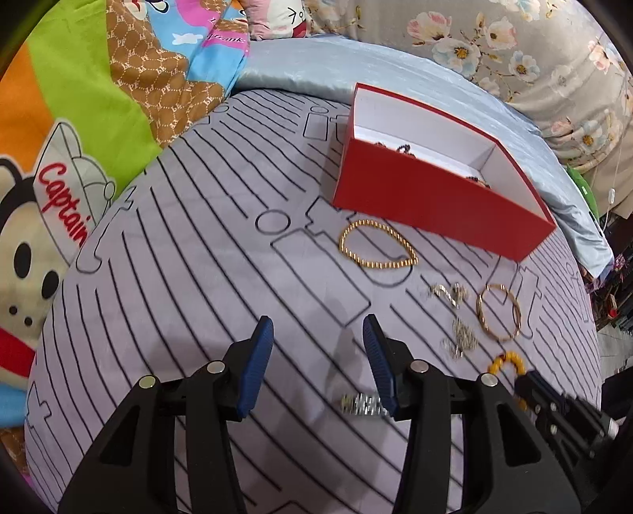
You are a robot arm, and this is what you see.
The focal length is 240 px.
(1) Depth check: which is nearer the camera, the surface at (354, 404) or the surface at (339, 51)?
Solution: The surface at (354, 404).
(2) Estimate the true distance between the surface at (276, 456) and the surface at (228, 325).
Solution: 3.2 inches.
(3) For this image, determine the depth of the surface at (133, 176).
Solution: 7.5 inches.
(4) Which one is more in the foreground, the surface at (461, 398) or the surface at (276, 456)?
Solution: The surface at (461, 398).
(5) How far into the scene is the surface at (289, 227), counting from the camera?
Solution: 7.1 inches.
(6) Can you tell how far the surface at (228, 325) is from the camera?
Solution: 5.2 inches.
